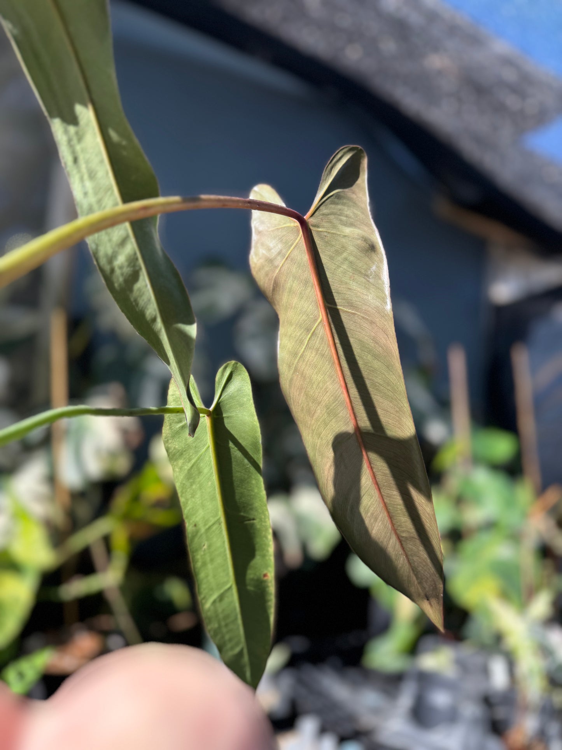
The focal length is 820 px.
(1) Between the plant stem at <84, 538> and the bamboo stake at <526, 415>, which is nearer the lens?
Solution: plant stem
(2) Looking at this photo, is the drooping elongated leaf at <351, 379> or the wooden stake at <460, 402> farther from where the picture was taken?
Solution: wooden stake
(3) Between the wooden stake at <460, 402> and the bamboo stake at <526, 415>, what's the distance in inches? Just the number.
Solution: 5.6
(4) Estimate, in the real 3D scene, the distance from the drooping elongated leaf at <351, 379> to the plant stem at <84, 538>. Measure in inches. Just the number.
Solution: 25.1
